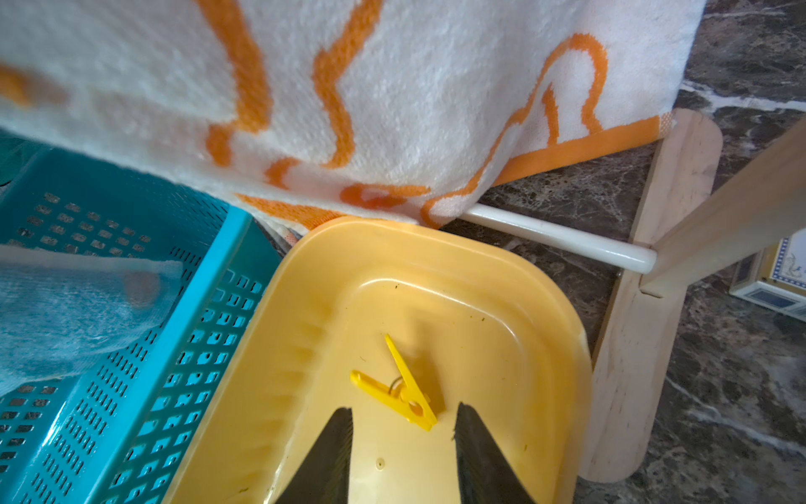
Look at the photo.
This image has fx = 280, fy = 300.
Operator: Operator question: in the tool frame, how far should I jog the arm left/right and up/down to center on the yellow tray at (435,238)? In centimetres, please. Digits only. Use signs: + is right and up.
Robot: (1.8, 3.1)
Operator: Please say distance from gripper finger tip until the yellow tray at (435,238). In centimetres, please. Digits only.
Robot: 8.3
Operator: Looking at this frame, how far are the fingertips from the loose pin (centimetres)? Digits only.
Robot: 8.1
